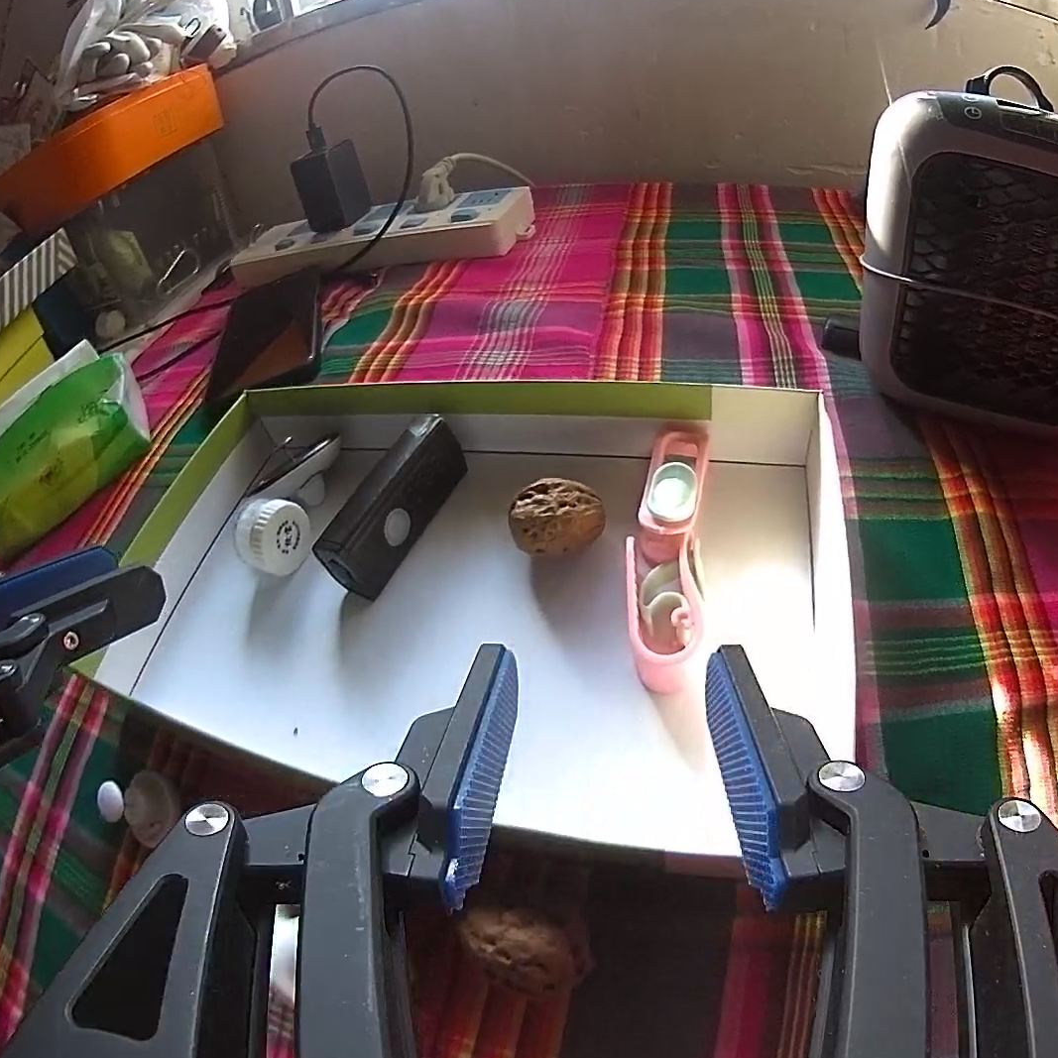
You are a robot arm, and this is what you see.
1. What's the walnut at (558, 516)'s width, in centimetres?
3.0 cm
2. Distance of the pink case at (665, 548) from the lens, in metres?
0.179 m
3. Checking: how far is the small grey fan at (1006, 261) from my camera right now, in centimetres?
16.7 cm
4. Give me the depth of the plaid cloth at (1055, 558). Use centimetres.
17.7 cm
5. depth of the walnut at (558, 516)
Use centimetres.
18.2 cm
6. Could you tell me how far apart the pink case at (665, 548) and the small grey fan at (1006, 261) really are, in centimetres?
15.7 cm
